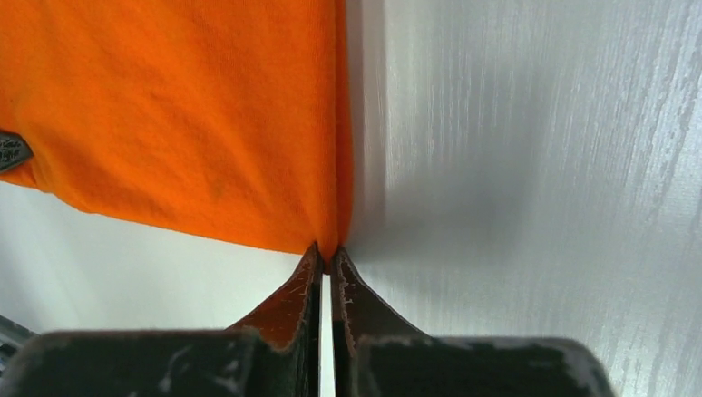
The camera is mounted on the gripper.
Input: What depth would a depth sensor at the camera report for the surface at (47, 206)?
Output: Approximately 24.7 centimetres.
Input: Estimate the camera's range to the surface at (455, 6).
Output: Estimated at 9.7 centimetres.
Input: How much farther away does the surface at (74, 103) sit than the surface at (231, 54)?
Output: Just about 4.6 centimetres.
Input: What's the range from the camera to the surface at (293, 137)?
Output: I'd estimate 12.8 centimetres.
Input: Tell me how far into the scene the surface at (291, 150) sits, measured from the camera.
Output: That's 13.0 centimetres.
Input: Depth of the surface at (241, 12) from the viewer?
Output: Roughly 11.8 centimetres.
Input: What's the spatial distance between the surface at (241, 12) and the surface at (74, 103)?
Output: It comes to 10.7 centimetres.
